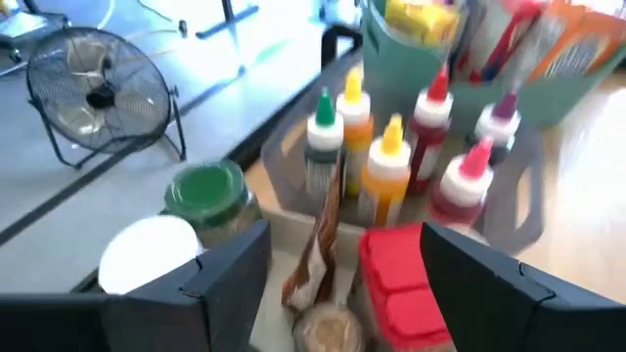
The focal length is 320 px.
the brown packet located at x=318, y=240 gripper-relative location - 0.9 centimeters left, 4.6 centimeters down, 7.3 centimeters forward
